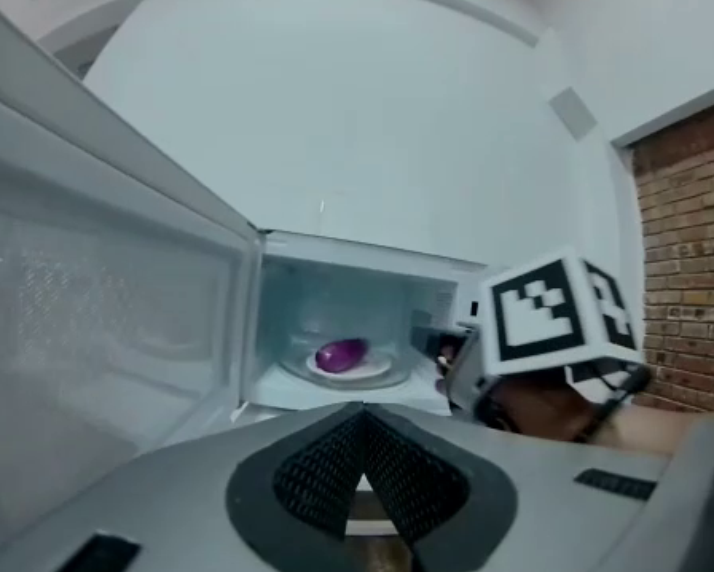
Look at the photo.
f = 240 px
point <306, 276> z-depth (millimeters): 568
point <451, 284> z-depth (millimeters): 340
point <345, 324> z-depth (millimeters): 579
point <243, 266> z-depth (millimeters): 268
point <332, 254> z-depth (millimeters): 303
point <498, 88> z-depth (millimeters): 732
